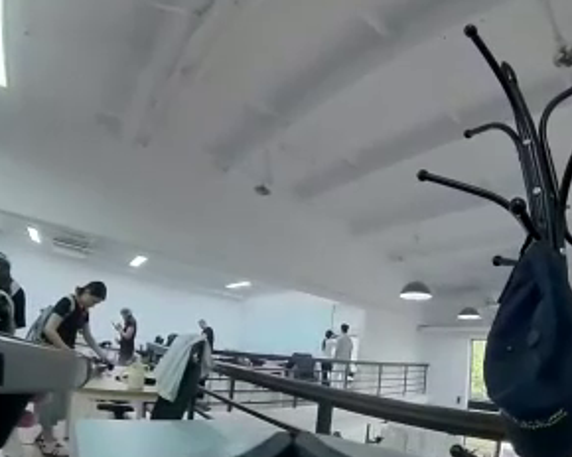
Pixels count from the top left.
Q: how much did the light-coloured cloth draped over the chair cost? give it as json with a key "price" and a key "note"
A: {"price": null, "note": "can't tell the price from a photo"}
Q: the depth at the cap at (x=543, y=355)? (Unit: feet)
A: 0.8
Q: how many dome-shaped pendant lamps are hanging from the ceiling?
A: two
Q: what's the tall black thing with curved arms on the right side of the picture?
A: it's a coat rack.
